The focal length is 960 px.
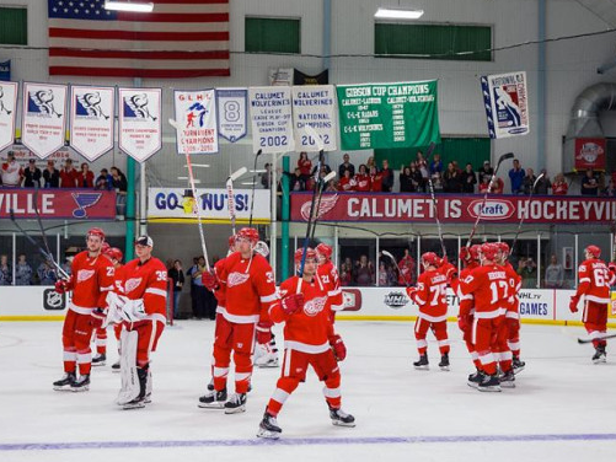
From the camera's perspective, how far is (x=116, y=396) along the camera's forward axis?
10.4m

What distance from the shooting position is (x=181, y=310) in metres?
26.1

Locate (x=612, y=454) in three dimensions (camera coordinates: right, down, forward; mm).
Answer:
(2356, 1724, 7342)

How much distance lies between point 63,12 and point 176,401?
19242 millimetres

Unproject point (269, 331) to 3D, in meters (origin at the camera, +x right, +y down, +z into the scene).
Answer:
(-0.53, 1.40, 13.42)

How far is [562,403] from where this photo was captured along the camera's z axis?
10.0 metres

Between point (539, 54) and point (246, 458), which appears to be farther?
point (539, 54)

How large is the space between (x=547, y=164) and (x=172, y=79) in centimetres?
1158

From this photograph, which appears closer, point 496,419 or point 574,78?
point 496,419

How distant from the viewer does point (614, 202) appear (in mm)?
26108

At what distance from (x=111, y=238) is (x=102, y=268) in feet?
52.3

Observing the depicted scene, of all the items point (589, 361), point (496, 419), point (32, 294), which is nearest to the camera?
point (496, 419)

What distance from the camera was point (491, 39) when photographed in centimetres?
2908

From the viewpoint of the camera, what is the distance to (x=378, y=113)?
74.6ft

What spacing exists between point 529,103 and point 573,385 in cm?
1875

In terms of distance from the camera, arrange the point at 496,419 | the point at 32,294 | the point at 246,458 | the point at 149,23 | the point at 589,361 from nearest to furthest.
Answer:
1. the point at 246,458
2. the point at 496,419
3. the point at 589,361
4. the point at 32,294
5. the point at 149,23

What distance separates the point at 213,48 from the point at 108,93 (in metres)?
7.30

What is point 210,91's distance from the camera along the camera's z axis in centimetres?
2069

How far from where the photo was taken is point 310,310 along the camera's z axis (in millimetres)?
7997

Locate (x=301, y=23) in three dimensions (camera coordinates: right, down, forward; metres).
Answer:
(-0.18, -6.14, 28.25)

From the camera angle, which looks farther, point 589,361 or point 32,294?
point 32,294

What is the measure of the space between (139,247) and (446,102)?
20214 mm

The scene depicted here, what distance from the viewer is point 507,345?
11.4m
